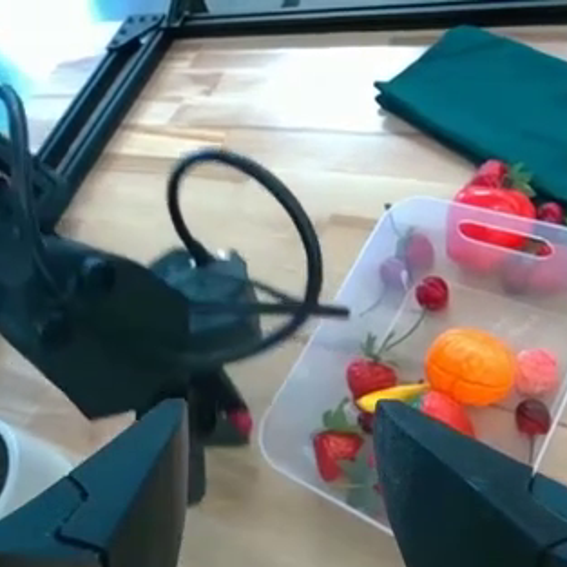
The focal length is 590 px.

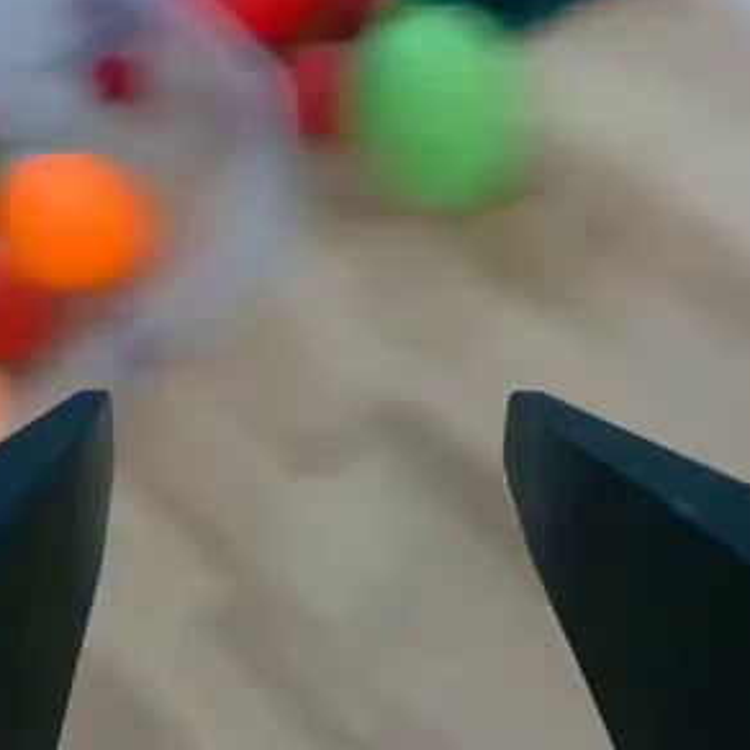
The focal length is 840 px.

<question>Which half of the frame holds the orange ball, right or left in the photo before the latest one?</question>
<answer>right</answer>
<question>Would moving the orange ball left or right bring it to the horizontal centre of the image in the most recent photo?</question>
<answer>right</answer>
